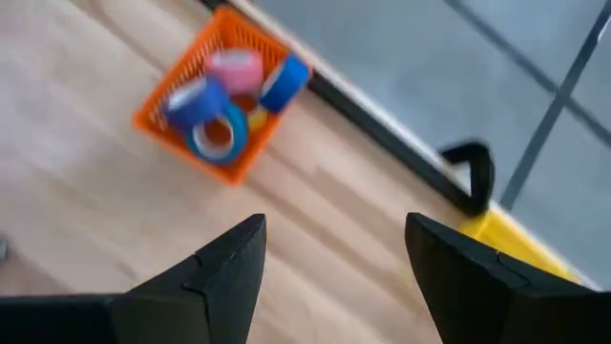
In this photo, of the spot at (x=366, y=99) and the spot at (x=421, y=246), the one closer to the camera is the spot at (x=421, y=246).
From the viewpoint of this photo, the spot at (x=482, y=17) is 158.6 cm away.
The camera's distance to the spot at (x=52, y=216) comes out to 29.9 cm.
